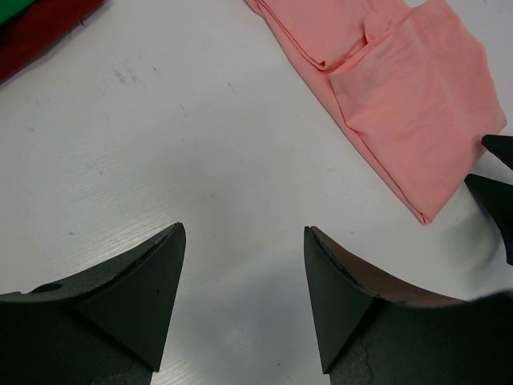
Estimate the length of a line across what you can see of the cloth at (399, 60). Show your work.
Actual size ≈ 20.1 cm
Edges: (332, 116), (456, 15)
Apparent size = sqrt((456 - 332)^2 + (116 - 15)^2) = 160 px
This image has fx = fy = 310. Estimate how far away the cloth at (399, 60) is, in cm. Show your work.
Distance from the camera = focal length * actual size / apparent size = 310 * 20.1 / 160 = 38.9 cm
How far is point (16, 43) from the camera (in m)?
0.30
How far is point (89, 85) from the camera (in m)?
0.33
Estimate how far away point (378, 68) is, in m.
0.37
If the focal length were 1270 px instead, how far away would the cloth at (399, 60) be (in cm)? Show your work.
Distance from the camera = focal length * actual size / apparent size = 1270 * 20.1 / 160 = 159.5 cm
